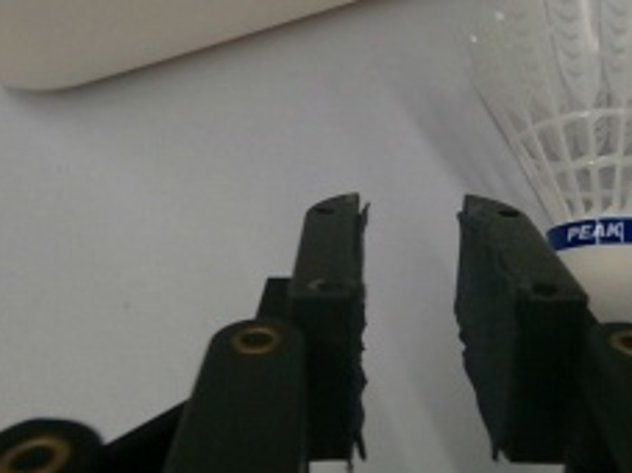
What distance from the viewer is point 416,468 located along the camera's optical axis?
5.70 inches

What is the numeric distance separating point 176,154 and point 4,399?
0.08 m

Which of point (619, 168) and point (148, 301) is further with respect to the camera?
point (148, 301)

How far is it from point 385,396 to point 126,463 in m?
0.10

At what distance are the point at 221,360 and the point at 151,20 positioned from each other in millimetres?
136

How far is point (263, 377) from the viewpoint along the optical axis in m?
0.07

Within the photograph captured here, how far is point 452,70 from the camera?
198 millimetres

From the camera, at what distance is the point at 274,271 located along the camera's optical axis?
17.1 centimetres

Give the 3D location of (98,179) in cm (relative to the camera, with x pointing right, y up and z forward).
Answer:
(-6.6, 1.8, 18.9)

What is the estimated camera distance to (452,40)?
20.4 centimetres

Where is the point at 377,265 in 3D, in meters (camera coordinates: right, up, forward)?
(0.017, -0.008, 0.170)

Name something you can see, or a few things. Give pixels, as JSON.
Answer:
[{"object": "shuttlecock", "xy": [599, 118]}]

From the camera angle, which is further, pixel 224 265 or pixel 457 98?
pixel 457 98

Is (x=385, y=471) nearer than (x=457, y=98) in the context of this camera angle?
Yes

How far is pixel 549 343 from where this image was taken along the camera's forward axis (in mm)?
68

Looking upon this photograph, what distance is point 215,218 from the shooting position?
18.0 centimetres

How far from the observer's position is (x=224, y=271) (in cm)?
17.2

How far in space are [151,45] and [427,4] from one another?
9.8 centimetres
